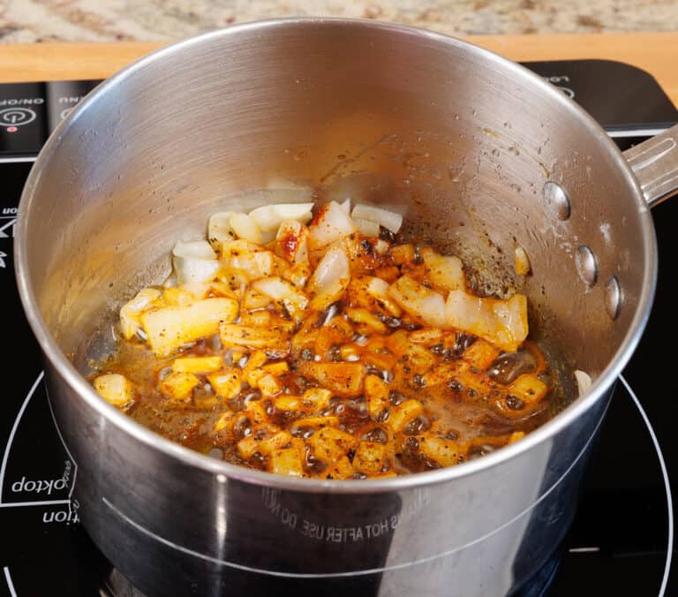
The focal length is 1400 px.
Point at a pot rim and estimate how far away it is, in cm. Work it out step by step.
Position in the image: (332, 485)
Edge pixels: (18, 277), (654, 286)
Span in pixels = sqrt((654 - 18)**2 + (286 - 277)**2) = 636 px
Real span ~ 15.4 cm
Depth = focal length * real span / span in pixels = 1400 * 15.4 / 636 = 33.9 cm
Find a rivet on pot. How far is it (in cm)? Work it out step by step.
Position in the image: (613, 298)
Edge pixels: (613, 275), (613, 320)
Span in pixels = 320 - 275 = 45 px
Real span ~ 1.3 cm
Depth = focal length * real span / span in pixels = 1400 * 1.3 / 45 = 40.4 cm
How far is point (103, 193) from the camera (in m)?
0.45
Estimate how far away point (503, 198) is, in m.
0.48
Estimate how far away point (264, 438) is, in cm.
43.1
